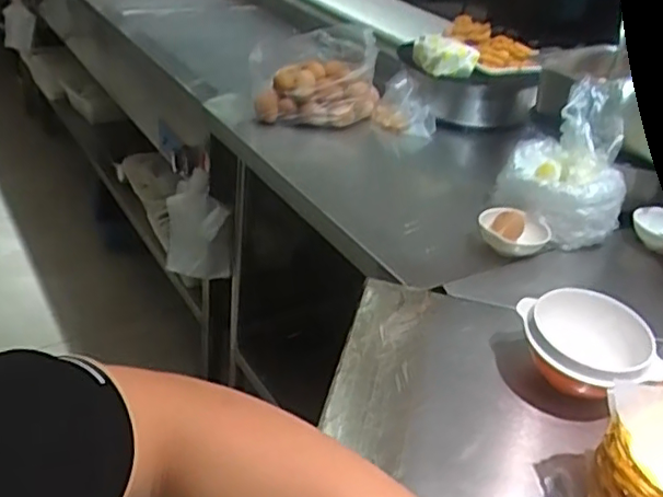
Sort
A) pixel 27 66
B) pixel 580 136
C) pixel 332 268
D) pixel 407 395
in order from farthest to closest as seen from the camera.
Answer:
pixel 27 66 → pixel 332 268 → pixel 580 136 → pixel 407 395

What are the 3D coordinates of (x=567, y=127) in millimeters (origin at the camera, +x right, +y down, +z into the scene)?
(361, -185, 1006)

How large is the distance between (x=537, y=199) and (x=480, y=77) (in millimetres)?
450

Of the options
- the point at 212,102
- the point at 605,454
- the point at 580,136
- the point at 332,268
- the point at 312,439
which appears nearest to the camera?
the point at 312,439

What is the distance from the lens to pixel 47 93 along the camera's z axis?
2575 millimetres

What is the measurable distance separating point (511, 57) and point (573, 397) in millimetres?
840

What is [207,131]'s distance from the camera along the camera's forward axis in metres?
1.367

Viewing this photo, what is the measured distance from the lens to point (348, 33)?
1315mm

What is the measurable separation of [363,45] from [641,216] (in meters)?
0.651

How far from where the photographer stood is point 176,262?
59.08 inches

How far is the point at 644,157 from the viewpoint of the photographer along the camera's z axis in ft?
3.320

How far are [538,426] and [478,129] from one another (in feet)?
2.664

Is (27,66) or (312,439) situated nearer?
(312,439)

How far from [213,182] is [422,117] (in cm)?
46.4

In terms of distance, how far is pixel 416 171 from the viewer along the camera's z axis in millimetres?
1361

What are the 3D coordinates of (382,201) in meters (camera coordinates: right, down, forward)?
(0.111, -0.101, 1.429)

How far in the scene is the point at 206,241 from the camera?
1431mm

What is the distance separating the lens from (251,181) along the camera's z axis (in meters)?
1.407

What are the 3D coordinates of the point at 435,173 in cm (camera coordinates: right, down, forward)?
(22.0, -15.8, 138.4)

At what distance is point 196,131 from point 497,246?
77.2 centimetres

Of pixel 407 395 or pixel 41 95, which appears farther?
pixel 41 95

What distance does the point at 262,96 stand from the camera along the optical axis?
4.057ft

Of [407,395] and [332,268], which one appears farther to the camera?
[332,268]
